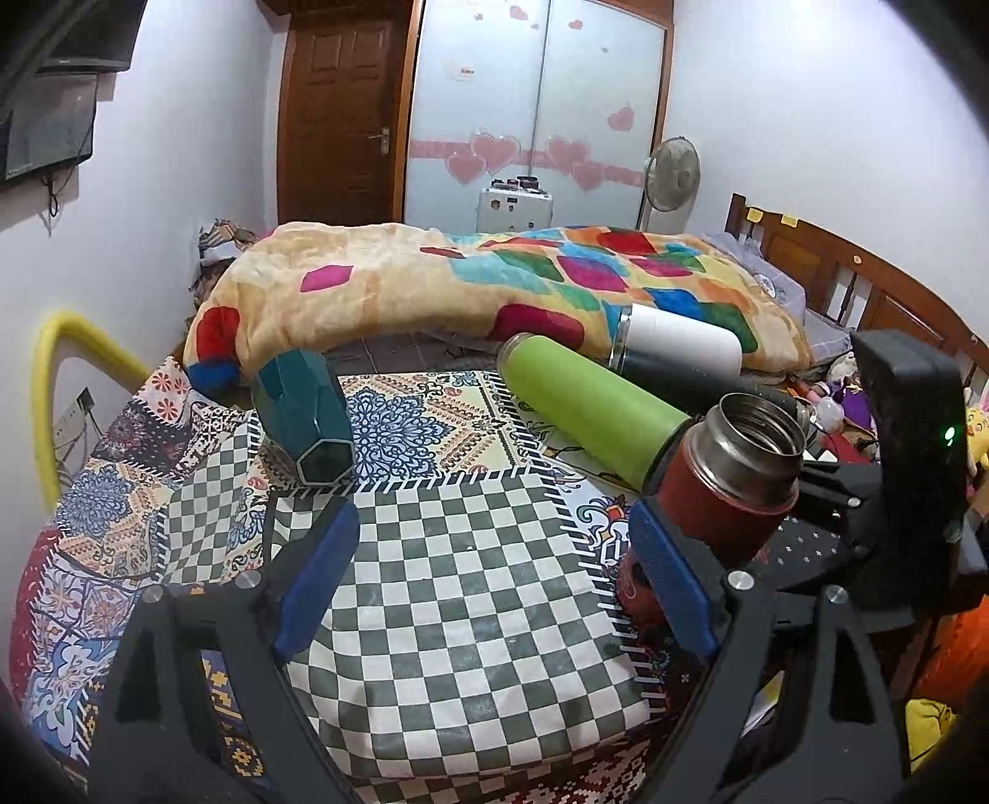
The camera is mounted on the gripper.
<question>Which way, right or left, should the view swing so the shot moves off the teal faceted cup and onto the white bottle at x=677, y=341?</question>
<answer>right</answer>
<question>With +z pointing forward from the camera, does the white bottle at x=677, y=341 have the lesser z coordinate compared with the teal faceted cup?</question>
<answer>no</answer>
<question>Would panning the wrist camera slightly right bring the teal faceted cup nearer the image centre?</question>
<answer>no</answer>
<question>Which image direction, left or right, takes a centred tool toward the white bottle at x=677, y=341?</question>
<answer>right</answer>
